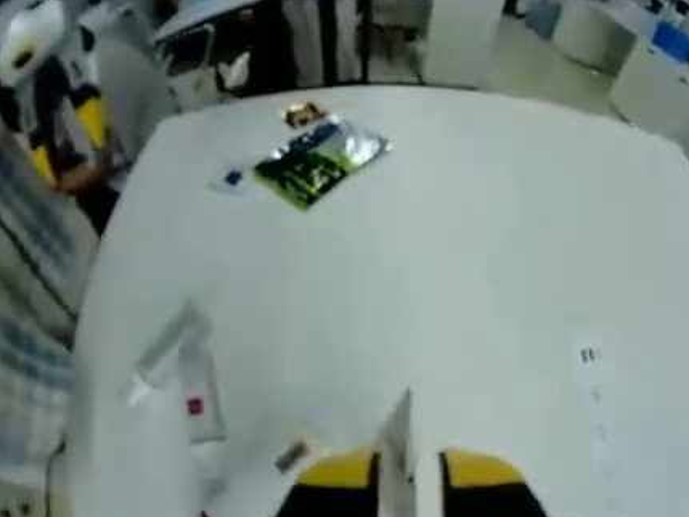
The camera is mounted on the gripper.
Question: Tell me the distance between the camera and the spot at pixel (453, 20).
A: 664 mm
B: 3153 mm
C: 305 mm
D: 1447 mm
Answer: D: 1447 mm

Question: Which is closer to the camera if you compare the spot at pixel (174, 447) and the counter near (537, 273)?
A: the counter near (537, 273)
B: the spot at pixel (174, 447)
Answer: B: the spot at pixel (174, 447)

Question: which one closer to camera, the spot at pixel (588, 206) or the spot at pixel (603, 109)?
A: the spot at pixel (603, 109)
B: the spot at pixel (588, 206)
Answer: B: the spot at pixel (588, 206)

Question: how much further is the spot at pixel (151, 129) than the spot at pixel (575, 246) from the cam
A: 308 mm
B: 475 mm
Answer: B: 475 mm

